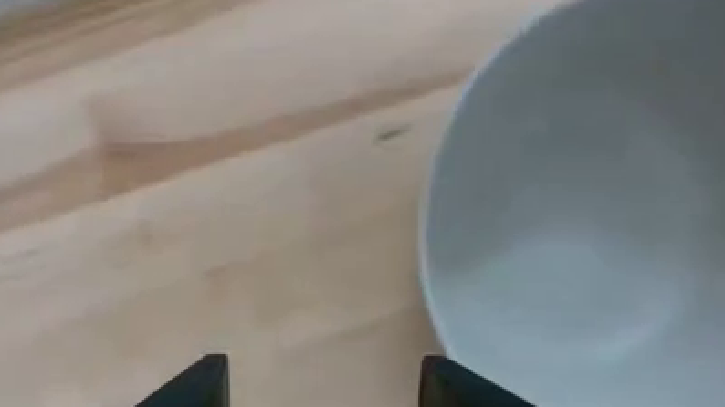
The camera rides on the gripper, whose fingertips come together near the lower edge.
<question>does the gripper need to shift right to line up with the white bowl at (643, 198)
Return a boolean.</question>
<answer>True</answer>
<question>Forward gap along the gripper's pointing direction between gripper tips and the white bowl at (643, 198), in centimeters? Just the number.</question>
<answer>16.4</answer>
